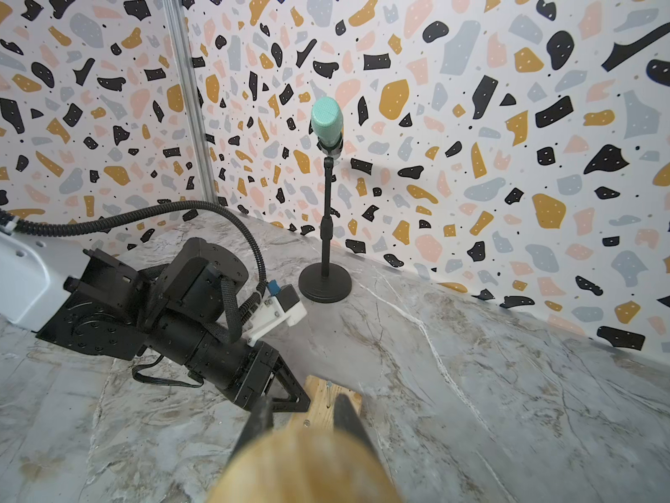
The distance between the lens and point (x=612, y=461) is 15.3 inches.
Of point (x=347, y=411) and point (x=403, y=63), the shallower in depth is point (x=347, y=411).
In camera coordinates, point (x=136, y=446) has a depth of 13.4 inches.
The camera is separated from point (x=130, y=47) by 24.4 inches.
